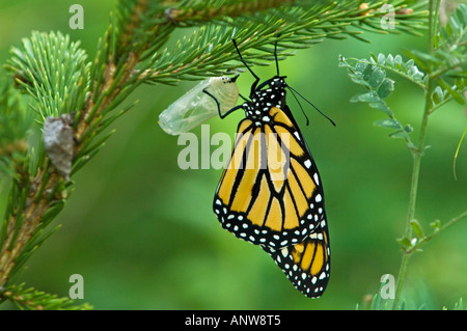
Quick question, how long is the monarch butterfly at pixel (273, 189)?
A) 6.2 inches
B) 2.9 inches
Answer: B)
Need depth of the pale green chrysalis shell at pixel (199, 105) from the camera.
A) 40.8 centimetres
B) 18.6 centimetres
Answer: B)
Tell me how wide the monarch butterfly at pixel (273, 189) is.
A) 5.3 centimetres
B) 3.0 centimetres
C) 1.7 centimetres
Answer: B)
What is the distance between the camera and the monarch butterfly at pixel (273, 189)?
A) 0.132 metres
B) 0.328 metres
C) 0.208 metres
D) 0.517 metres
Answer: C)
